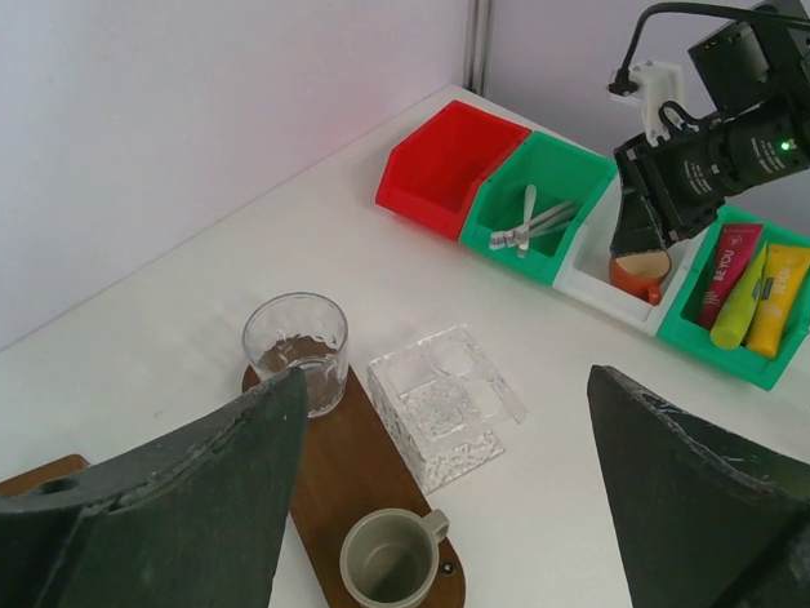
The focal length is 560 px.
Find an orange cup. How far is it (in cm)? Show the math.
Position in the image: (639, 271)
Edges: (609, 263), (663, 279)
Size in pixels = sqrt((663 - 609)**2 + (279 - 263)**2) = 56 px
Actual size ~ 5.9 cm
Depth = focal length * actual size / size in pixels = 560 * 5.9 / 56 = 59.0 cm
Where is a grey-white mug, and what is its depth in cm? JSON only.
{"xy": [392, 541], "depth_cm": 41.4}
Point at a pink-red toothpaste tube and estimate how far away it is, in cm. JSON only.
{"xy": [738, 242], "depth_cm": 60.9}
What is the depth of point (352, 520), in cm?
44.4
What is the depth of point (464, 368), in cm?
57.1
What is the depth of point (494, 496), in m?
0.49
